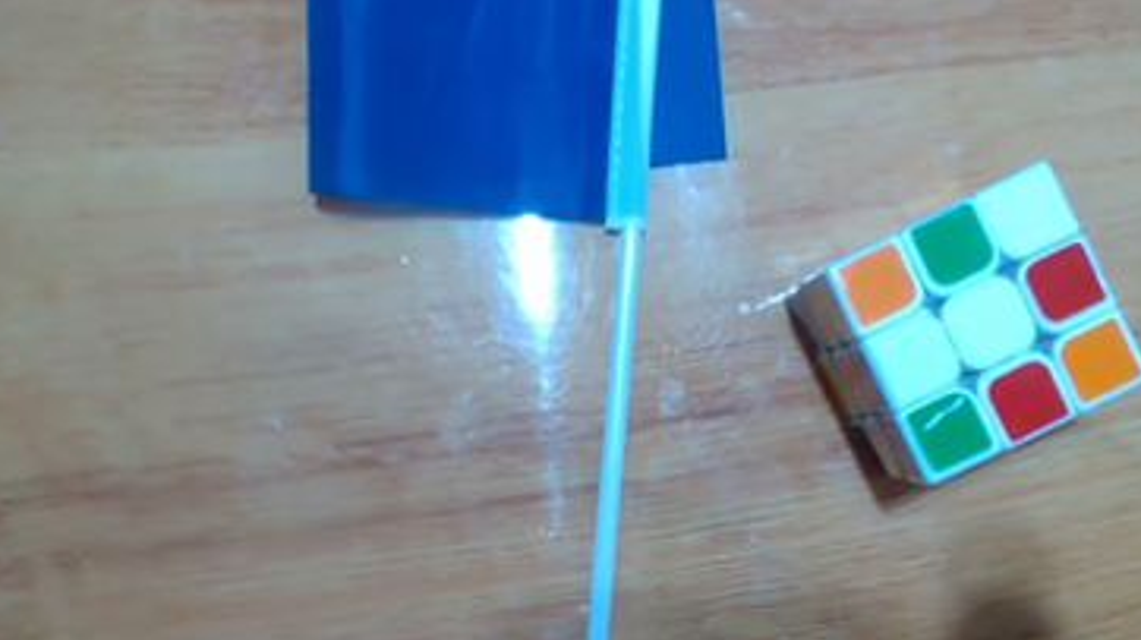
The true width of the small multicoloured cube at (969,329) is 68 mm.
